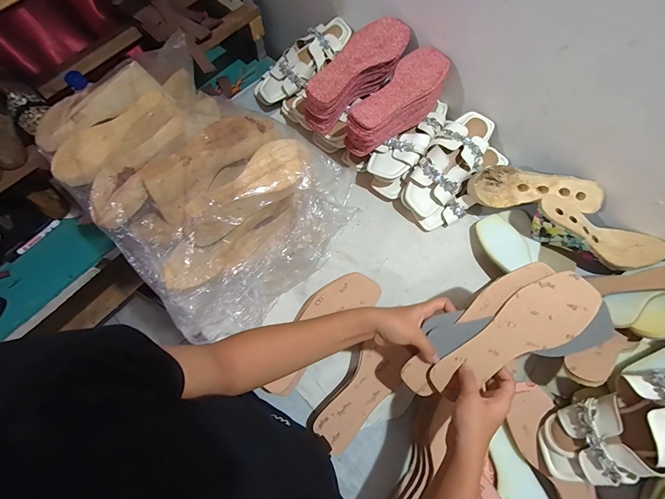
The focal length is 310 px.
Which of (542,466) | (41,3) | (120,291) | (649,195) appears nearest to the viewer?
(542,466)

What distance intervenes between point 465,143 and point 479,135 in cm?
5.9

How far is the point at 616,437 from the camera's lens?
1.306 ft

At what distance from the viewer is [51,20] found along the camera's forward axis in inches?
29.75

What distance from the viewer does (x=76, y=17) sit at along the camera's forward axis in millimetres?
774

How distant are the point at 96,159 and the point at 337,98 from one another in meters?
0.42

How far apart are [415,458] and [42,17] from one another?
1221 millimetres

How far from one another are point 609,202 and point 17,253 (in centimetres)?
139.0

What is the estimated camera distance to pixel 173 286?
1.478 feet

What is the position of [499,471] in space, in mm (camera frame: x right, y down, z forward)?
(258, 342, 482)

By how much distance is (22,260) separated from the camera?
2.750ft

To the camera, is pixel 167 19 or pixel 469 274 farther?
pixel 167 19

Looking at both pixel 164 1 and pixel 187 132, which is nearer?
pixel 187 132

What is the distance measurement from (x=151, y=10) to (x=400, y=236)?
0.83 metres

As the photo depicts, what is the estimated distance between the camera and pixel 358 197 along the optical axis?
67.2 cm

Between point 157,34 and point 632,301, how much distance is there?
45.30 inches

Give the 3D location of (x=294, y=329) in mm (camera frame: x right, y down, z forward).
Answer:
(-50, 104, 405)

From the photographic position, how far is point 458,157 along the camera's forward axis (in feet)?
2.04

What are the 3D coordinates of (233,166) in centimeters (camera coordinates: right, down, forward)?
(-15.3, -12.7, 47.9)

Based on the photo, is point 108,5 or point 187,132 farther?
point 108,5

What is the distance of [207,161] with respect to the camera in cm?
47.1

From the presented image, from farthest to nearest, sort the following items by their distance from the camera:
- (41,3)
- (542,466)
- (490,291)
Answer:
(41,3)
(542,466)
(490,291)

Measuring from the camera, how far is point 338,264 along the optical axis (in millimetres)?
620
